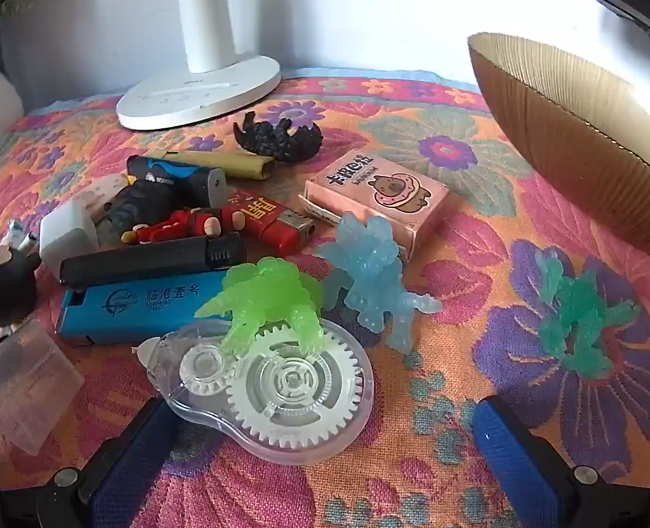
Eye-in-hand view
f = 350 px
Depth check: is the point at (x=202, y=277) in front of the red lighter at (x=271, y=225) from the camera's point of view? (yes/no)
Yes
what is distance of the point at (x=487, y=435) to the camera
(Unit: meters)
0.09 meters
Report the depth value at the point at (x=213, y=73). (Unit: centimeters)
29 centimeters
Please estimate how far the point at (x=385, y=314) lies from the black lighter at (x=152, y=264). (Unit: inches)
4 inches
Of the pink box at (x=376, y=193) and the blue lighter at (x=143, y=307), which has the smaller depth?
The blue lighter
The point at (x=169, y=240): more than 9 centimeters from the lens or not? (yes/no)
Yes
